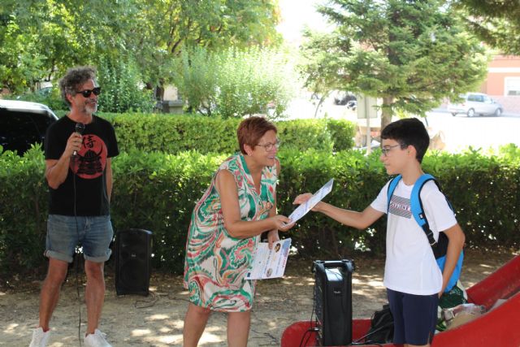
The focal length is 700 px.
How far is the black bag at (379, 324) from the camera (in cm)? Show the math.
Endpoints: (384, 304), (384, 343)
True span ≈ 23.7 cm
Span in pixels = 343 − 304 = 39 px
Distance = focal length × true span ÷ span in pixels = 700 × 23.7 ÷ 39 = 425.4 cm
